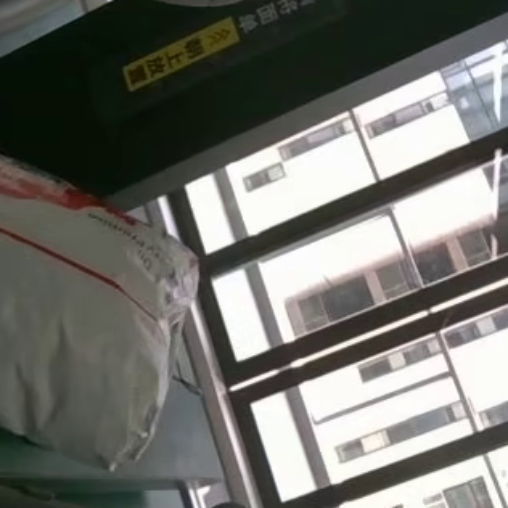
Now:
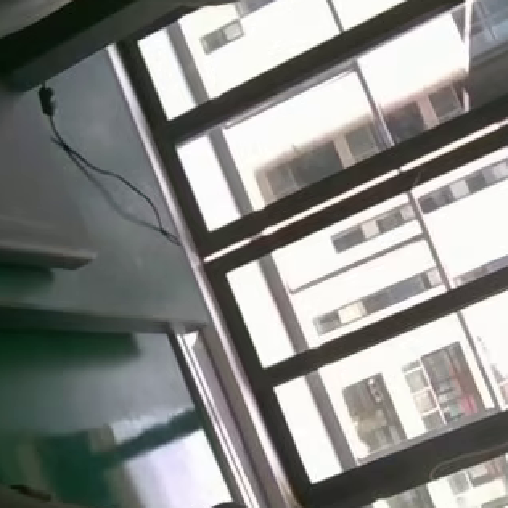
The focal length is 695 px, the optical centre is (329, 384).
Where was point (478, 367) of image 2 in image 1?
[501, 503]
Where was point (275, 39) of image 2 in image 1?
[314, 184]
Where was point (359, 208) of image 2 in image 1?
[388, 344]
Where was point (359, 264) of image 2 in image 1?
[385, 398]
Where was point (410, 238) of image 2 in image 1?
[437, 376]
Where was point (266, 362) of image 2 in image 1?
[285, 496]
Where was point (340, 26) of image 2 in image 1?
[376, 176]
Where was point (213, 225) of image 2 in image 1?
[241, 355]
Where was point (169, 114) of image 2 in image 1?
[208, 249]
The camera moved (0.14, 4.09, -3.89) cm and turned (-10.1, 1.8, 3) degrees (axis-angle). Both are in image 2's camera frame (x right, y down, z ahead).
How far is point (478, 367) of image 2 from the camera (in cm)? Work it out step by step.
Same point in image 1: (501, 503)
Lens distortion: small
With the camera's turn undone = (501, 503) rotated by (10.1, -1.8, -3) degrees = (479, 371)
Shift in y = 371 - 367 = 4 px, too small to triangulate
Depth by eye: about 264.8 cm
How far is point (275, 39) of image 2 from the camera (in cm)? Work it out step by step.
Same point in image 1: (314, 184)
Lens distortion: small
With the camera's turn undone = (314, 184) rotated by (10.1, -1.8, -3) degrees = (276, 44)
Shift in y = 44 - 39 = 5 px, too small to triangulate
Depth by eye: about 273.4 cm
